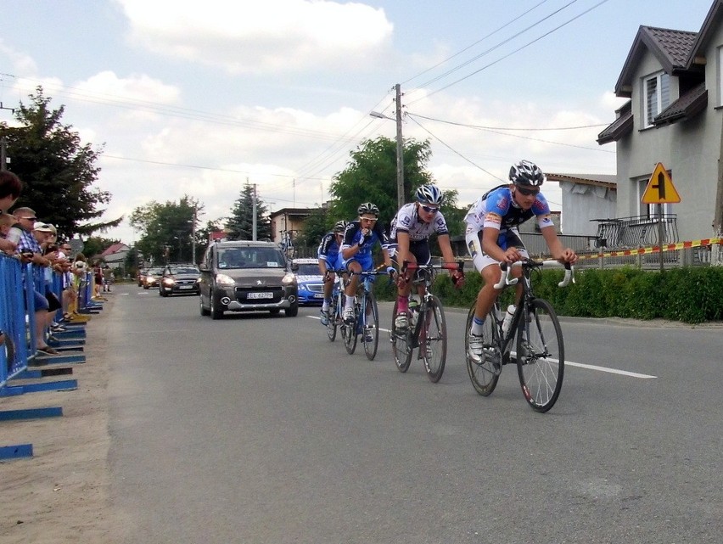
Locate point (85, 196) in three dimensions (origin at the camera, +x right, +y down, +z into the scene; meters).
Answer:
(-13.33, -3.65, 43.81)

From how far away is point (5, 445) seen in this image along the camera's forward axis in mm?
6000

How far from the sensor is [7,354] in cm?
860

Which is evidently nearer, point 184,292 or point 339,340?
point 339,340

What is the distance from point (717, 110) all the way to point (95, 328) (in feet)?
54.0

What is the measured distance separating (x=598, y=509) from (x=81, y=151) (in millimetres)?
42896

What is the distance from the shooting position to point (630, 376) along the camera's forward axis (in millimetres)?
8289

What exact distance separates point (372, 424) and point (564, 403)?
1.52 metres

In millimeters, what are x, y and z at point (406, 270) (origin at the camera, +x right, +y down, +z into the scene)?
(422, -16, 8438)

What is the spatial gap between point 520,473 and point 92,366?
7.67 m

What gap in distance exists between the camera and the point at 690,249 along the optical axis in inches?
720

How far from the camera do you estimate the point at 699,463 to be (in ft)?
16.0

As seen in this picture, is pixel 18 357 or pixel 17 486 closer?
pixel 17 486

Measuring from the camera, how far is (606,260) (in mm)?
24016

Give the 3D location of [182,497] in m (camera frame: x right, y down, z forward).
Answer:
(-0.93, 1.17, 4.71)

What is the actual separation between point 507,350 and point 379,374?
8.36ft

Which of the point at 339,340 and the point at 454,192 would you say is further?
the point at 454,192

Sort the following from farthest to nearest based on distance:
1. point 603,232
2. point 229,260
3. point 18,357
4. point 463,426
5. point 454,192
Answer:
point 454,192 → point 603,232 → point 229,260 → point 18,357 → point 463,426

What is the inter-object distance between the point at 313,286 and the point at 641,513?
78.6 feet

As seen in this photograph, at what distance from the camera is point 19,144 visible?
41188 mm

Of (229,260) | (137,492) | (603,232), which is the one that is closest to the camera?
(137,492)

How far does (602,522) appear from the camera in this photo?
3.96 m

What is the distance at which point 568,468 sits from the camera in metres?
4.91
